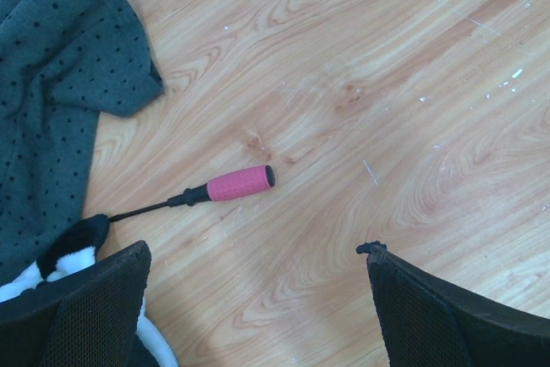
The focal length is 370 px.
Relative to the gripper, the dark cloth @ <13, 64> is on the left.
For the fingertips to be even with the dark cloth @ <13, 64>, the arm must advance 0.204 m.
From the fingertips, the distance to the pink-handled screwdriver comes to 0.151 m.
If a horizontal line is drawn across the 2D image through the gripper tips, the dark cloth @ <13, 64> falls above it.
